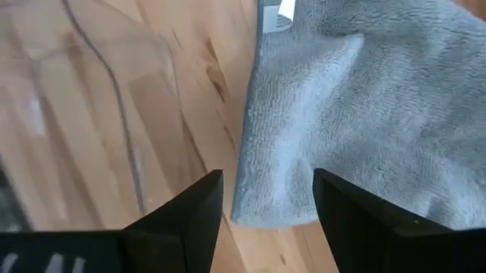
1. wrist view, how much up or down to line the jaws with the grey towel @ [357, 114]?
up by 7 millimetres
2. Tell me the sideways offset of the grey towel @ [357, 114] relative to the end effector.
right by 72 millimetres
